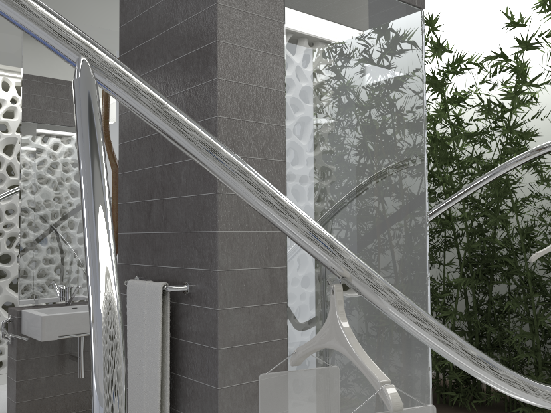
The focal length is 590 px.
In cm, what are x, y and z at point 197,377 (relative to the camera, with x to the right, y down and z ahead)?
(-28, 61, 211)

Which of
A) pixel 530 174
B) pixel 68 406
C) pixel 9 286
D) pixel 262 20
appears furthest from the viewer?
pixel 9 286

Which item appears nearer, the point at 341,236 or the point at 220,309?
the point at 220,309

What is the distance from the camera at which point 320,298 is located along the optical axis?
7.61 feet

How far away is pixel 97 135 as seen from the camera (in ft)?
2.89

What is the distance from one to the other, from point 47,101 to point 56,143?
0.29 metres

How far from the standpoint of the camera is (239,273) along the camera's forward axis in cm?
208

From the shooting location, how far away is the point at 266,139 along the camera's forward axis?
2.18 meters

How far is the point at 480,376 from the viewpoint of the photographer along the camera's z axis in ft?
4.39

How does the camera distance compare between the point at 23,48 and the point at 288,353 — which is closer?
the point at 288,353

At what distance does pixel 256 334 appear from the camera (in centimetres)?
211

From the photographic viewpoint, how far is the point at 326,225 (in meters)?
2.36

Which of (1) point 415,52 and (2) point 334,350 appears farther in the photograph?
(1) point 415,52

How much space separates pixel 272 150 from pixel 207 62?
396 millimetres

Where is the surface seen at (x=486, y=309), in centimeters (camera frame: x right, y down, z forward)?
(189, 92, 525)

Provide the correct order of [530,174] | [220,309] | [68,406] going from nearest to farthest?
1. [220,309]
2. [68,406]
3. [530,174]

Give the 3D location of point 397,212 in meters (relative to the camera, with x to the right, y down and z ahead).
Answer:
(0.55, 0.03, 2.64)

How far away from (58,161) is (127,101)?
3329mm

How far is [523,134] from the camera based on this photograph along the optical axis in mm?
4593

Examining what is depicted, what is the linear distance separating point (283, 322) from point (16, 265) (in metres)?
4.68

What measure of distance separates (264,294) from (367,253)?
58 cm

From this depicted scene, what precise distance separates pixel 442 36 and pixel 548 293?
2.92 meters

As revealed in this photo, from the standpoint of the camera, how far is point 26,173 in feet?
13.0
